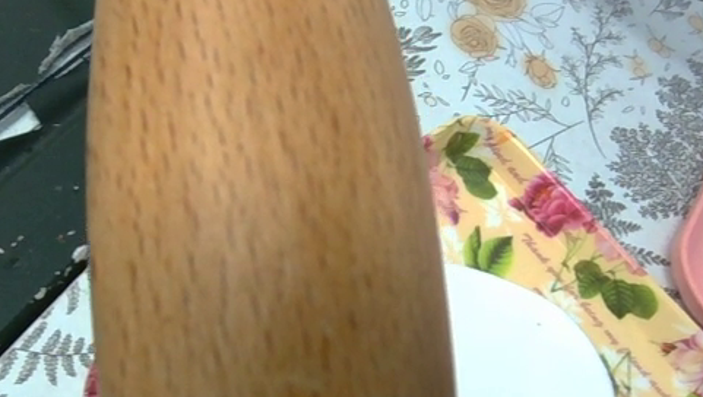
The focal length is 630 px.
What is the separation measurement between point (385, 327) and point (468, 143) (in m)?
0.23

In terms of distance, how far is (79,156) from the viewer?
0.24 meters

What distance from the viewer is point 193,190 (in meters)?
0.07

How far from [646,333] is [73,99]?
25.8 cm

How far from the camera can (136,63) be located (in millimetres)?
73

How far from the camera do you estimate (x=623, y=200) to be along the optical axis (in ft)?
1.04

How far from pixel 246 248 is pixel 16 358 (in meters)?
0.17

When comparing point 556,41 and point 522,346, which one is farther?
point 556,41

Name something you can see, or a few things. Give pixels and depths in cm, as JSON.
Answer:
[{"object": "wooden rolling pin", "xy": [262, 181], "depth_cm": 6.7}]

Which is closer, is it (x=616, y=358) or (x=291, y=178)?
(x=291, y=178)

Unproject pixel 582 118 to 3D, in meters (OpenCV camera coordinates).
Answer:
(0.117, -0.040, 0.338)

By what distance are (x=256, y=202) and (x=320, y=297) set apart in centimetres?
1.2

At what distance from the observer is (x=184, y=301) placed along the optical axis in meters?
0.06

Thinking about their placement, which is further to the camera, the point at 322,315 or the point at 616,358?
the point at 616,358

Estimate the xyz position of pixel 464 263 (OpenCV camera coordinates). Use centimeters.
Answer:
(4.6, 2.7, 26.5)

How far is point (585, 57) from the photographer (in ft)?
1.20

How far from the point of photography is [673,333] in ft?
0.89

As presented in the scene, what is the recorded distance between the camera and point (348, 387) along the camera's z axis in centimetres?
6.2
